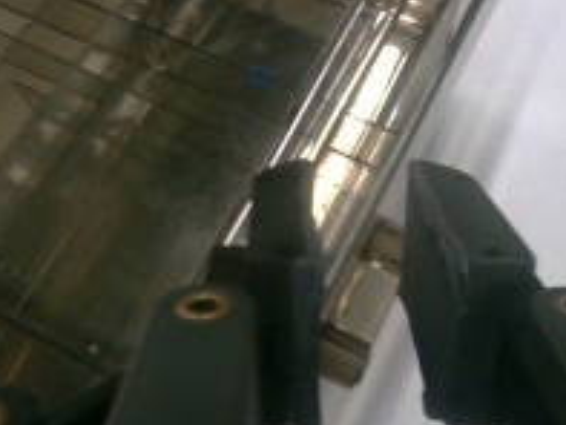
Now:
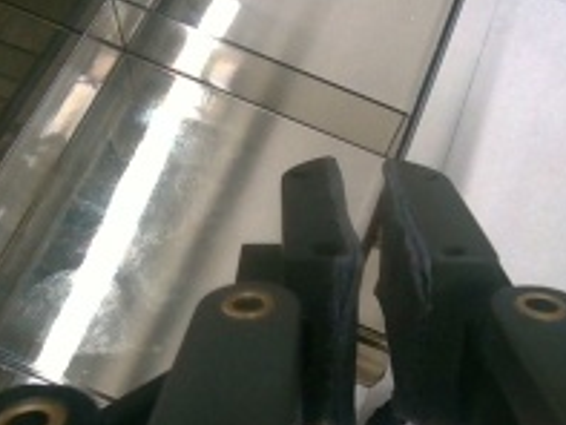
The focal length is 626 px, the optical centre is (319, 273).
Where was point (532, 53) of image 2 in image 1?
out of view
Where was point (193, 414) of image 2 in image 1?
on the gripper
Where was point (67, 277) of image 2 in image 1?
hidden
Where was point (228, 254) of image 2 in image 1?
hidden
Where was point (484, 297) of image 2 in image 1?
on the gripper
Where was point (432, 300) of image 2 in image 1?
on the gripper
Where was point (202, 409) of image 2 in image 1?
on the gripper
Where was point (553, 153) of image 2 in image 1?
out of view
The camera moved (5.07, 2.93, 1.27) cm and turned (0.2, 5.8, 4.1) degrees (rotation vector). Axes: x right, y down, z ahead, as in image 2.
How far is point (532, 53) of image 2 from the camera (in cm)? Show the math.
Same point in image 1: out of view, so can't triangulate
Estimated depth ≈ 23.4 cm
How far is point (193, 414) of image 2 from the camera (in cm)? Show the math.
Same point in image 1: it moves with the camera, so can't triangulate
Estimated depth ≈ 6.4 cm
